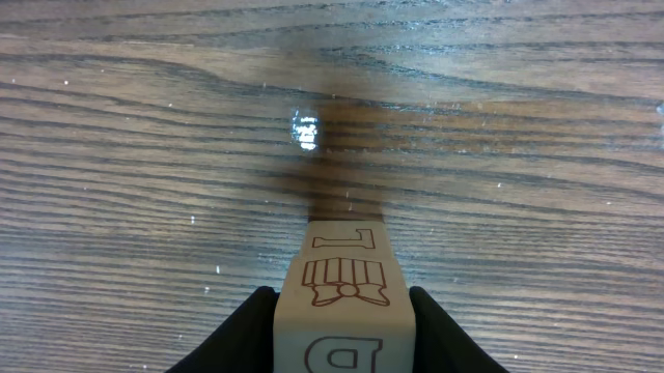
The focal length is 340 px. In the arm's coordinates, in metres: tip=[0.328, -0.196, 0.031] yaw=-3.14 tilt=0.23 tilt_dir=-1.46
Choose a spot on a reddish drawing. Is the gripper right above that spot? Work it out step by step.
Reddish drawing: pixel (339, 278)
Spot straight below the gripper: (329, 306)
Gap right in the picture ≈ 0.003 m
Gap up in the picture ≈ 0.011 m
Picture right, in the arm's axes = (cos(yaw), sin(yaw)) = (cos(-3.14), sin(-3.14)) = (-1.000, -0.002)
Picture up, in the arm's axes = (-sin(yaw), cos(yaw)) = (0.002, -1.000)
Move = gap right · picture right + gap up · picture up = 0.003 · (-1.000, -0.002) + 0.011 · (0.002, -1.000) = (-0.003, -0.011) m
Goal = tip + move = (0.328, -0.196) + (-0.003, -0.011) = (0.325, -0.207) m
Distance to move = √((-0.003)² + (-0.011)²) = 0.011 m
Lined up (within 0.02 m)? 0.011 < 0.02, so yes
